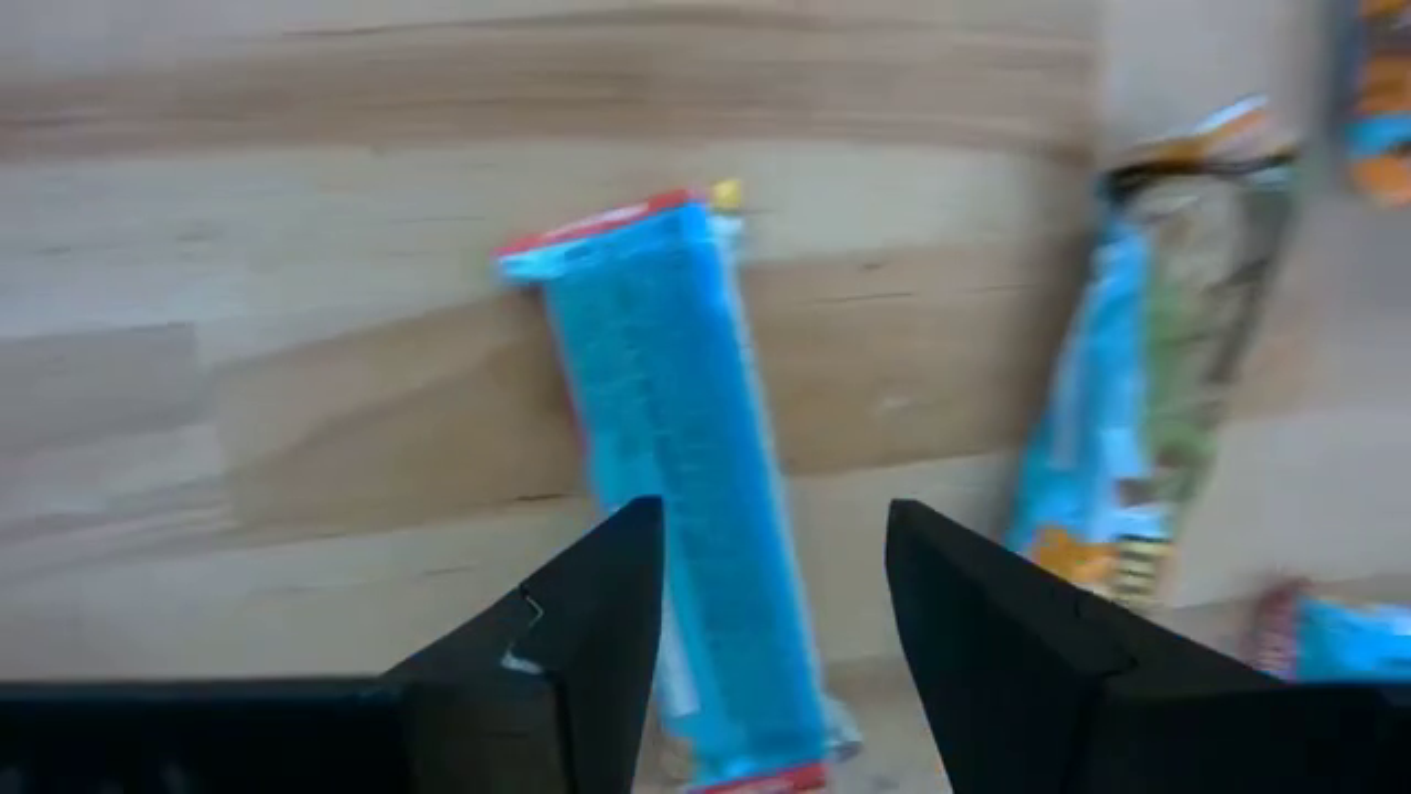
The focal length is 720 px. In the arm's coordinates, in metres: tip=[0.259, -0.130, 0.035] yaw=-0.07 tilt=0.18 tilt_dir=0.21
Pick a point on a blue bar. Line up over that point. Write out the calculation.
Blue bar: at (671, 442)
Spot straight below the gripper: (756, 490)
Offset right in the image ~ -0.014 m
Offset up in the image ~ 0.009 m
Image right, in the arm's axes = (cos(yaw), sin(yaw)) = (cos(-0.07), sin(-0.07)) = (0.998, -0.070)
Image up, in the arm's axes = (-sin(yaw), cos(yaw)) = (0.070, 0.998)
Move = offset right * image right + offset up * image up = -0.014 * (0.998, -0.070) + 0.009 * (0.070, 0.998) = (-0.013, 0.010) m
Target = tip + move = (0.259, -0.130) + (-0.013, 0.010) = (0.246, -0.120) m
Length of the move = sqrt((-0.013)**2 + 0.010**2) = 0.016 m
Lined up already (within 0.02 m)? 0.016 < 0.02, so yes
